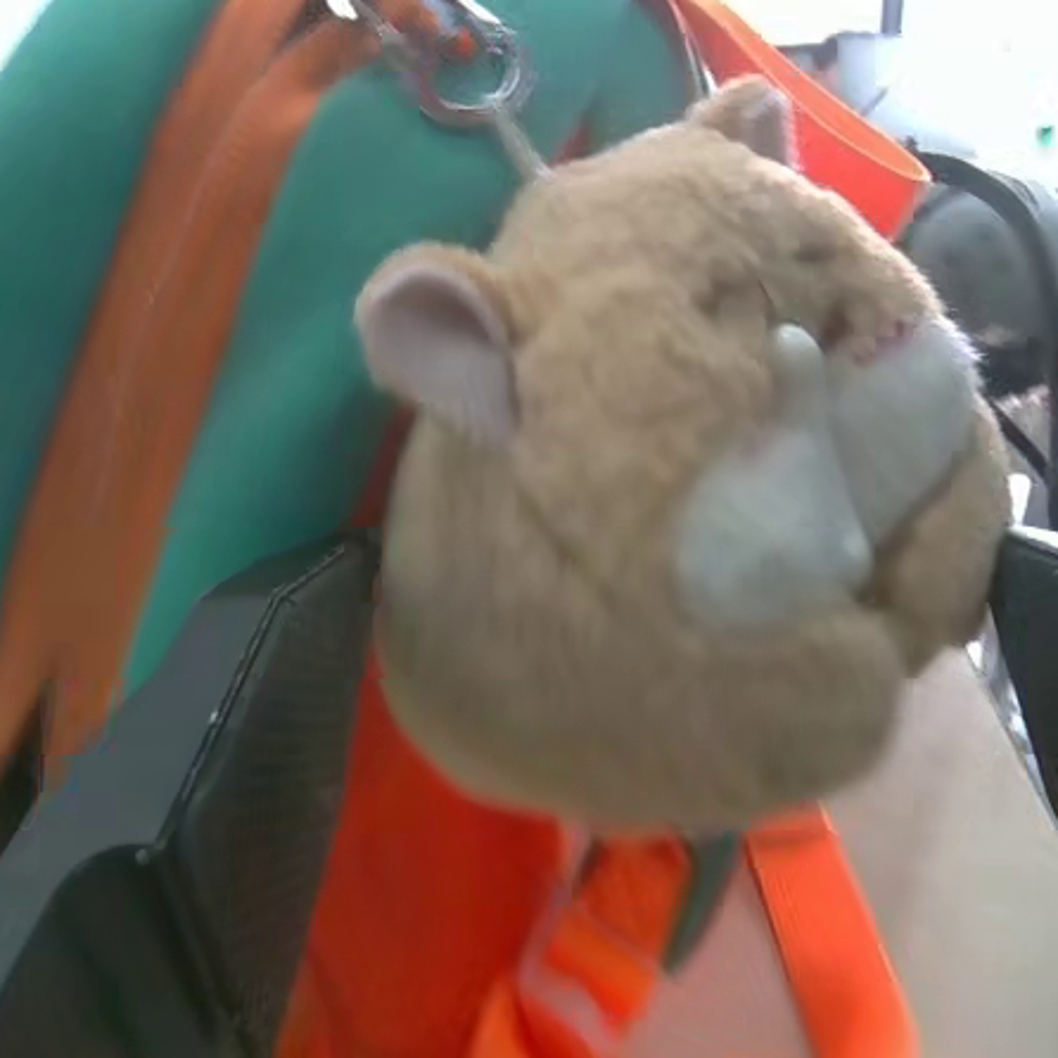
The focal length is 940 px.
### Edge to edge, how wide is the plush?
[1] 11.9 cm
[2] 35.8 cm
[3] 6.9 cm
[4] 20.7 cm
[3]

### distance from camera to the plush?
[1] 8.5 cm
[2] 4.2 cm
[1]

